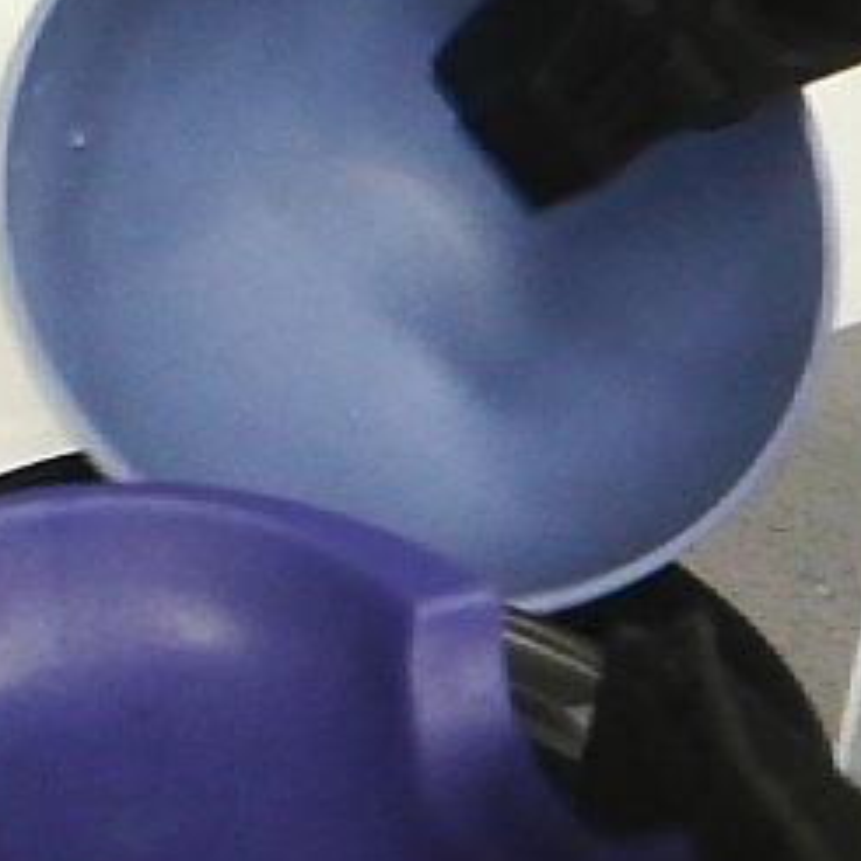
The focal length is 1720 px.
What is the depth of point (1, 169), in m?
0.29
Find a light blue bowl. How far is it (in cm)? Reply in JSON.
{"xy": [285, 292], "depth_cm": 34.1}
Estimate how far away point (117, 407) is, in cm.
30.7
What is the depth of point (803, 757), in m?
0.09
